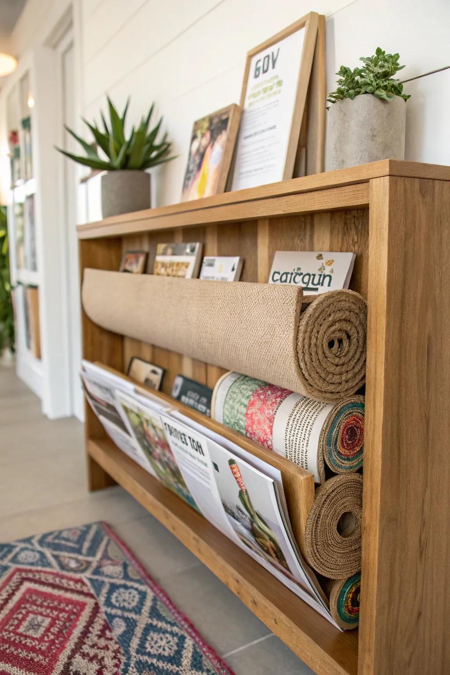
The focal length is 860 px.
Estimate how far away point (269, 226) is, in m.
1.585
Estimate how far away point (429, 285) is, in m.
1.186
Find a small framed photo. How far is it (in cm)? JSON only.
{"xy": [210, 153], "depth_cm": 174.7}
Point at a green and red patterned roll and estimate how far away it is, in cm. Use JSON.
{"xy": [293, 424], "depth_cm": 135.0}
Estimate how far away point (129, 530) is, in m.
2.039
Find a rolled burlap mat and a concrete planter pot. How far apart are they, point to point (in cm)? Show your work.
Rolled burlap mat: at (241, 327), depth ≈ 135.3 cm
Concrete planter pot: at (365, 131), depth ≈ 126.2 cm
Gap across the image ≈ 33.7 cm
Depth gap = 135.3 - 126.2 = 9.1 cm
Straight-line distance = sqrt(gap across the image^2 + depth gap^2) = sqrt(33.7^2 + 9.1^2) = 34.9 cm
